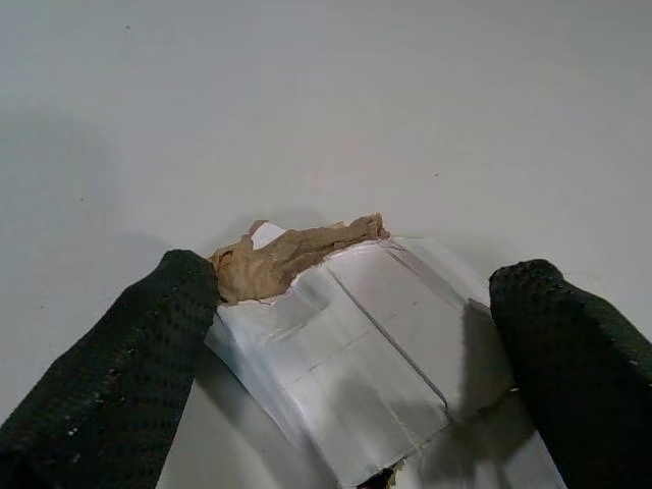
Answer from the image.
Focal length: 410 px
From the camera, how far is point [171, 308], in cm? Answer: Its depth is about 7.3 cm.
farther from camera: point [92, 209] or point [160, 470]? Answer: Point [92, 209], I'd say.
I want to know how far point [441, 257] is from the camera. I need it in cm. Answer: I'd estimate 10.7 cm.
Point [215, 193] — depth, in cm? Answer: About 12.4 cm from the camera.
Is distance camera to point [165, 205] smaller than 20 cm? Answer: yes
